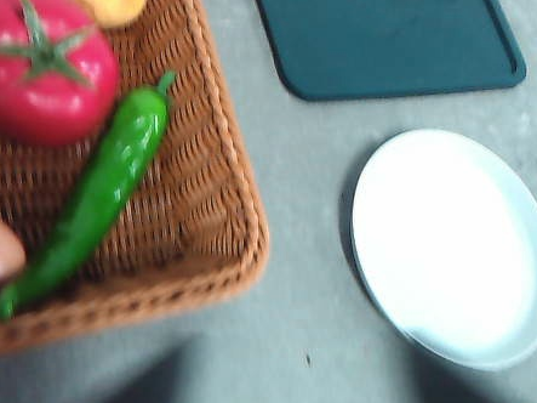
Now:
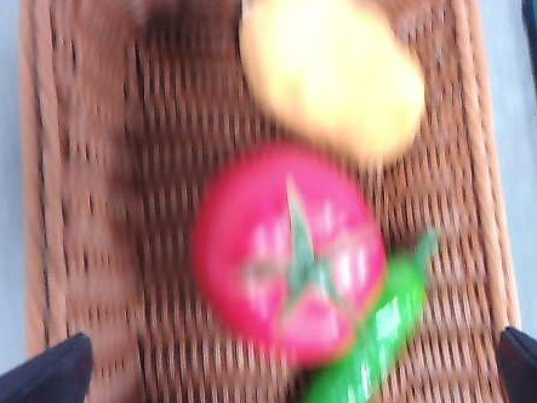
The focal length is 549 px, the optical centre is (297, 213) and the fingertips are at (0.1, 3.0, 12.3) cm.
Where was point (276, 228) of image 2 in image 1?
[16, 25]
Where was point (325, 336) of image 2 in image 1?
[70, 105]
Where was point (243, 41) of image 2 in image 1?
out of view
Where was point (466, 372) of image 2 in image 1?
[203, 156]
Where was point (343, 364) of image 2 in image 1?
[103, 157]
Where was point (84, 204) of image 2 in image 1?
out of view
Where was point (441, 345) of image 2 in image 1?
[186, 147]
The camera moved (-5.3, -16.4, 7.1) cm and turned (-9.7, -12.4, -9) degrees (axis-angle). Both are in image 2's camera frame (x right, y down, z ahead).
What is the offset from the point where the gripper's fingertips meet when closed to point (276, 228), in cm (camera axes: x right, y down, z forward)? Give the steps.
Same point in image 1: (16, 25)
Lens distortion: small
Corrected for the turn = (16, 25) rotated by (9.7, 12.4, 9) degrees = (176, -100)
Shift in y = -100 - 228 = -328 px
Pixels from centre = -100 - 213 = -313 px
Depth = (focal length * move down - pixels from centre * move ahead) / shift = (549 * (-16.4) - (-313) * 7.1) / (-328) = (-9003.6 - (-2222.3)) / (-328) = -6781.3 / (-328) = 20.7 cm
Right of the camera = (x - centre x) * depth / focal length = (276 - 297) * 20.7 / 549 = -0.8 cm
Down from the camera = (y - centre y) * depth / focal length = (228 - 213) * 20.7 / 549 = 0.6 cm
Offset = (right, down, depth) - fingertips = (-0.8, 0.6, 20.7) - (0.1, 3.0, 12.3) = (-0.9, -2.4, 8.4) cm
If I closed now, would that point be between the fingertips? no
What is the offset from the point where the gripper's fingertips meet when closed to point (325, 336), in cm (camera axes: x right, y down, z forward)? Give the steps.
Same point in image 1: (70, 105)
Lens distortion: small
Corrected for the turn = (70, 105) rotated by (9.7, 12.4, 9) degrees = (218, -11)
Shift in y = -11 - 336 = -347 px
Pixels from centre = -11 - 213 = -224 px
Depth = (focal length * move down - pixels from centre * move ahead) / shift = (549 * (-16.4) - (-224) * 7.1) / (-347) = (-9003.6 - (-1590.4)) / (-347) = -7413.2 / (-347) = 21.4 cm
Right of the camera = (x - centre x) * depth / focal length = (325 - 297) * 21.4 / 549 = 1.1 cm
Down from the camera = (y - centre y) * depth / focal length = (336 - 213) * 21.4 / 549 = 4.8 cm
Offset = (right, down, depth) - fingertips = (1.1, 4.8, 21.4) - (0.1, 3.0, 12.3) = (1.0, 1.8, 9.1) cm
If I closed now, would that point be between the fingertips? no
